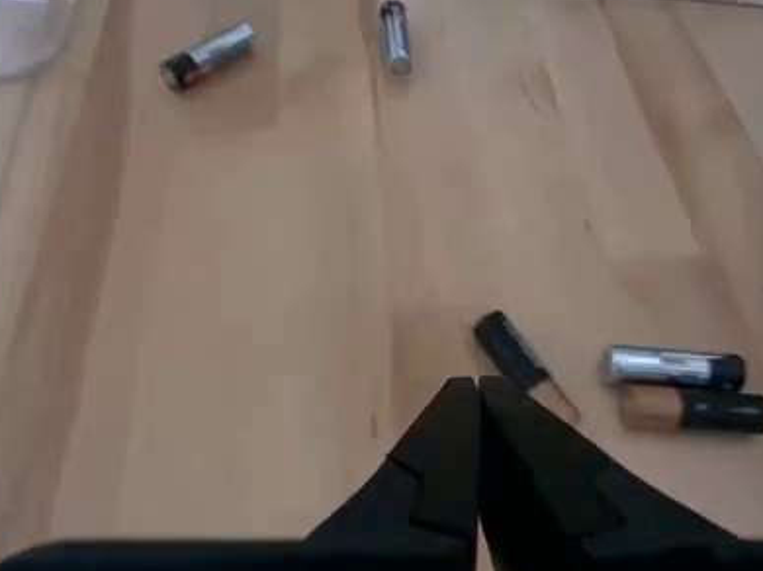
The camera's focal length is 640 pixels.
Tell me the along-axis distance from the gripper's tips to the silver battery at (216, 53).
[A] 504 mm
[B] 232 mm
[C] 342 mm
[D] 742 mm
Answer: [B] 232 mm
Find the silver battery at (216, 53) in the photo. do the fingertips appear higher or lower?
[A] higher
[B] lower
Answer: [B] lower
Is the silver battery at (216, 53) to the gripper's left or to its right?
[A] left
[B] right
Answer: [A] left
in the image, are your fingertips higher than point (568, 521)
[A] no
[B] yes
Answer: [B] yes
